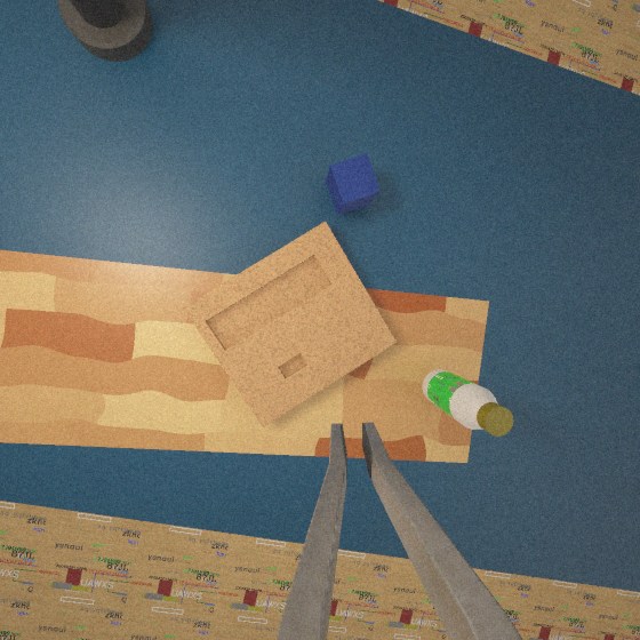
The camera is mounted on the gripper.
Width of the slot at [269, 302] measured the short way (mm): 42 millimetres
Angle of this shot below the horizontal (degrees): 83°
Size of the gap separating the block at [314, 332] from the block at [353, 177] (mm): 22 millimetres
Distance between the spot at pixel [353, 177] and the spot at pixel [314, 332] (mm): 184 millimetres
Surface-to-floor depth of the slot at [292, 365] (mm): 6 millimetres
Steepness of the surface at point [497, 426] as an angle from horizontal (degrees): 0°
